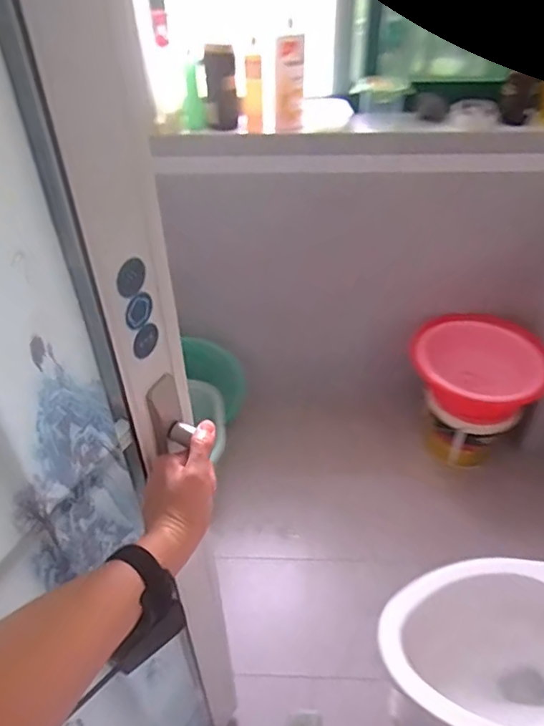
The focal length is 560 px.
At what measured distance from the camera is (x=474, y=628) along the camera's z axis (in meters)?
1.128

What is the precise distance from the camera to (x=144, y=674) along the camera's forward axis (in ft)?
2.467

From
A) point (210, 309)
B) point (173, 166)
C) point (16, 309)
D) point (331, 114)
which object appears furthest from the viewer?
point (210, 309)

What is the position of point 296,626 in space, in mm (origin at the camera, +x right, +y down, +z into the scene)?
(62, 664, 1417)

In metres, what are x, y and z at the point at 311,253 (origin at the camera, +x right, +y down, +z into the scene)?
(0.136, -0.375, 1.934)

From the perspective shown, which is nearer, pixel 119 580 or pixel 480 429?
pixel 119 580

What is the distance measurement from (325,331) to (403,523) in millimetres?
775

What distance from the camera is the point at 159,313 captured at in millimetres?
505

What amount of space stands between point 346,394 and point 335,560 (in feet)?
2.564

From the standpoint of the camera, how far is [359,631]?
1387 mm

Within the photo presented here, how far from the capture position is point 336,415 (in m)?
2.172

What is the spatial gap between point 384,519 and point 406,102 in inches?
57.30

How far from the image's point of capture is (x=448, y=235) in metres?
1.838

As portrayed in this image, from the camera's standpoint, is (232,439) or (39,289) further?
(232,439)

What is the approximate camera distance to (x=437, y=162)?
159.9 centimetres

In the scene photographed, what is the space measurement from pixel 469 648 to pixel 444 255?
3.998ft

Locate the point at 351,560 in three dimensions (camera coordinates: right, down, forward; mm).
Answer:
(212, 530, 1507)

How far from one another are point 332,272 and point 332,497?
33.70 inches

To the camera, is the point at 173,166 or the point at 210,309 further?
the point at 210,309

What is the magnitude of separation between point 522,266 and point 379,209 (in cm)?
47.9

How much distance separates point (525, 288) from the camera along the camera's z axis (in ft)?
5.674

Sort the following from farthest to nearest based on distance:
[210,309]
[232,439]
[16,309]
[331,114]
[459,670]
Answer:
[232,439] > [210,309] > [331,114] > [459,670] > [16,309]

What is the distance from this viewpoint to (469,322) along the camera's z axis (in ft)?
5.147
